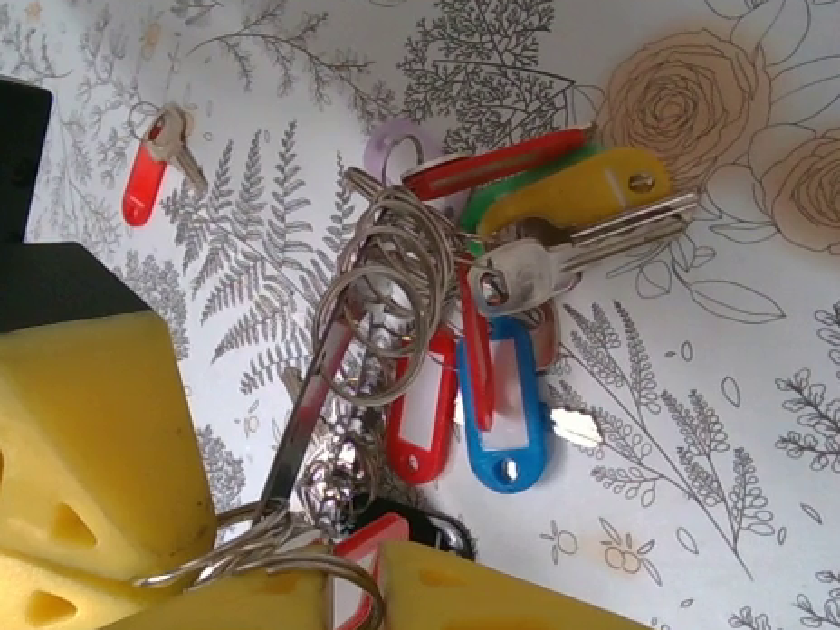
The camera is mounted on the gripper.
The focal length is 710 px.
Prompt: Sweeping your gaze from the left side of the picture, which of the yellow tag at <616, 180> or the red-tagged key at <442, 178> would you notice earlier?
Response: the red-tagged key

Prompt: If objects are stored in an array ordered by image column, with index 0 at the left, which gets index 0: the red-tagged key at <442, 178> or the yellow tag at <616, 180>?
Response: the red-tagged key

